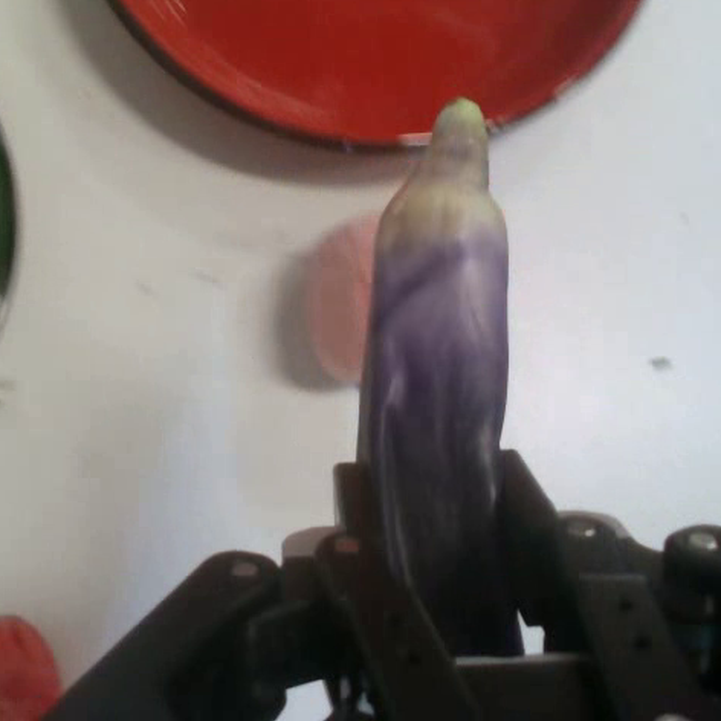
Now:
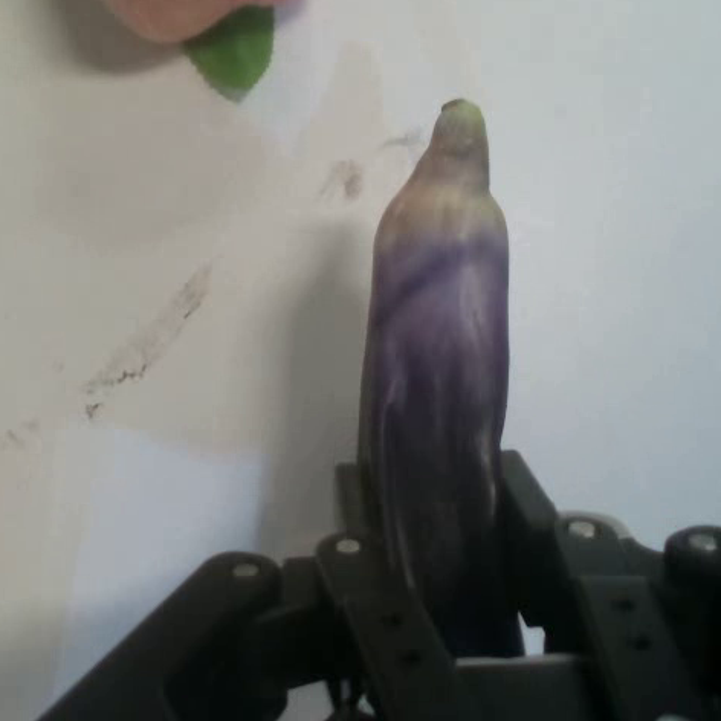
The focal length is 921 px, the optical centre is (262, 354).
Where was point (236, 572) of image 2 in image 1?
on the gripper
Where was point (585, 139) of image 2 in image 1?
[618, 511]
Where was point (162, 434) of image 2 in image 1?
hidden
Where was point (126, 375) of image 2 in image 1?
hidden
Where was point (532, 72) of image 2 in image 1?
[589, 454]
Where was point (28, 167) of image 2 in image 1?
[233, 448]
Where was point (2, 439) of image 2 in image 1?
hidden
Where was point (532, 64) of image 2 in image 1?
[590, 449]
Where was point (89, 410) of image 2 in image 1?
hidden
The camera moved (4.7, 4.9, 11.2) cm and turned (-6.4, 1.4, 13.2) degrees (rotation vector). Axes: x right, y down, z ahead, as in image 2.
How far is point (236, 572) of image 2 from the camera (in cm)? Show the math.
Match in image 1: it moves with the camera, so can't triangulate
Depth by eye ≈ 13.4 cm
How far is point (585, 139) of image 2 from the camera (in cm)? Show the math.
Match in image 1: (618, 511)
Lens distortion: small
Without the rotation = (618, 511) rotated by (6.4, -1.4, -13.2) degrees = (604, 326)
Shift in y = 326 - 139 = 187 px
Pixels from centre = 326 - 354 = -28 px
Depth = (focal length · move down - pixels from centre · move ahead) / shift = (921 · 4.9 - (-28) · 11.2) / 187 = (4512.9 - (-313.6)) / 187 = 4826.5 / 187 = 25.8 cm
